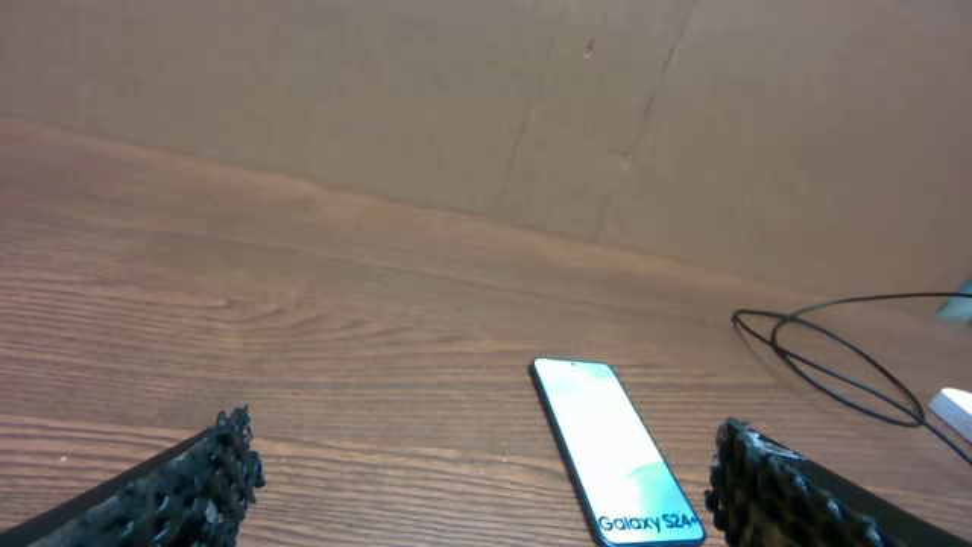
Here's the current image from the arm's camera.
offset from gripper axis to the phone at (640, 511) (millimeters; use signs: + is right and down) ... (94, 190)
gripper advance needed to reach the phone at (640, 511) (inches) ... 5.3
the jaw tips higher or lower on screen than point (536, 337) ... lower
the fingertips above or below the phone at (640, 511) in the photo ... above
